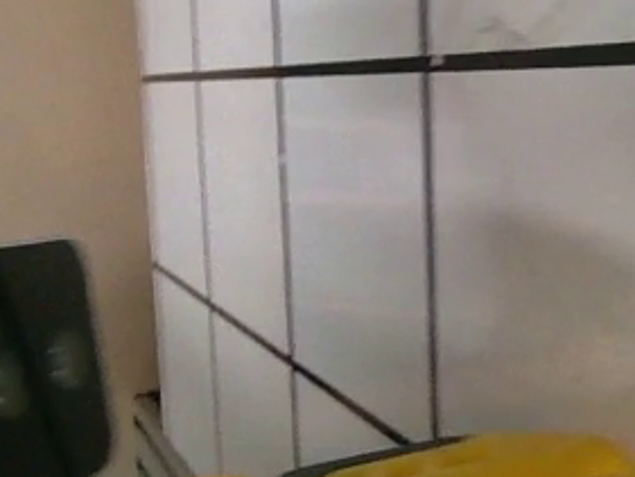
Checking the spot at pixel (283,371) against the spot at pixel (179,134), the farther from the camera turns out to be the spot at pixel (179,134).
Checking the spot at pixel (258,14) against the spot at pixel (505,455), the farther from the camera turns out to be the spot at pixel (258,14).
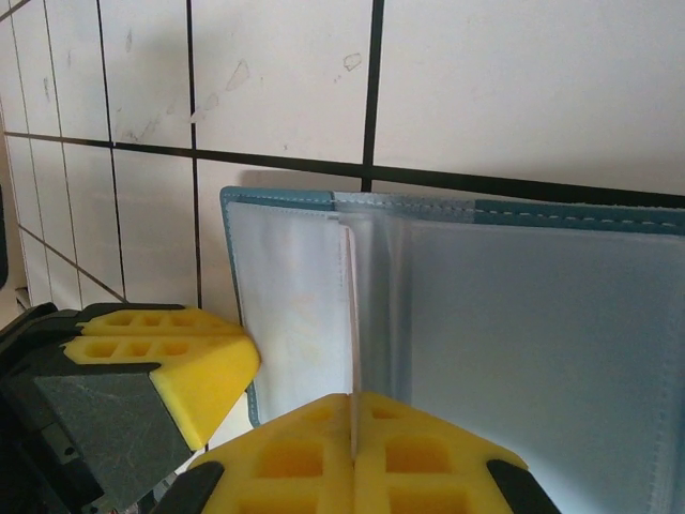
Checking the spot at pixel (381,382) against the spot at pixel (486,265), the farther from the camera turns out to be the spot at pixel (381,382).
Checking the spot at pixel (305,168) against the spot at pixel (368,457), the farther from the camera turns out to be the spot at pixel (305,168).
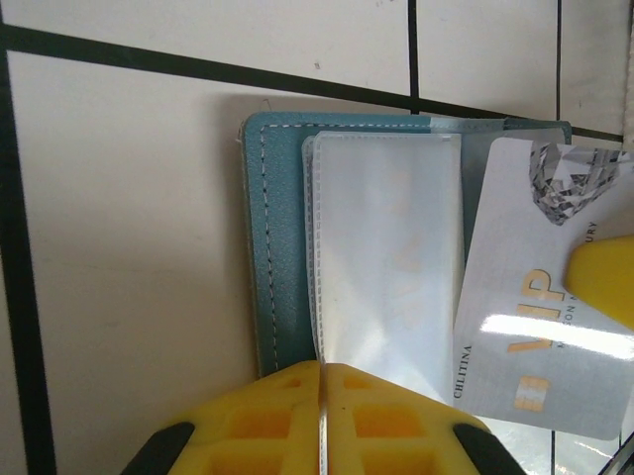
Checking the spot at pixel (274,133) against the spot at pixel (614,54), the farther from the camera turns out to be the spot at pixel (614,54).
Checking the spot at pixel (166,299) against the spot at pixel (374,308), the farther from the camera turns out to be the spot at pixel (374,308).
